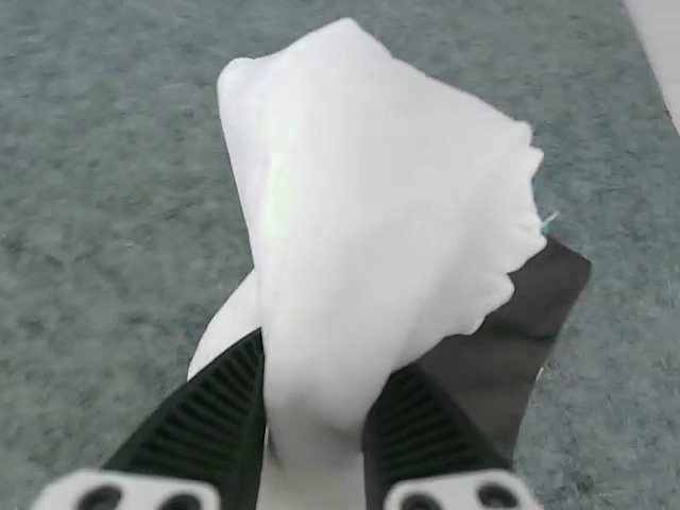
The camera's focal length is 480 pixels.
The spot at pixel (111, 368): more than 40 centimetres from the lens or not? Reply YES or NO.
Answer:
NO
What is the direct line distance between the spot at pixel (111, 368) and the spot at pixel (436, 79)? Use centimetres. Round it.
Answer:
30 centimetres or so.
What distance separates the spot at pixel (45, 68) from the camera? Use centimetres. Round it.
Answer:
Approximately 31 centimetres.
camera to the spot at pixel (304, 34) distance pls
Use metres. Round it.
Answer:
Roughly 0.35 metres.
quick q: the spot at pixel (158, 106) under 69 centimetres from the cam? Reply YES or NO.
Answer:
YES
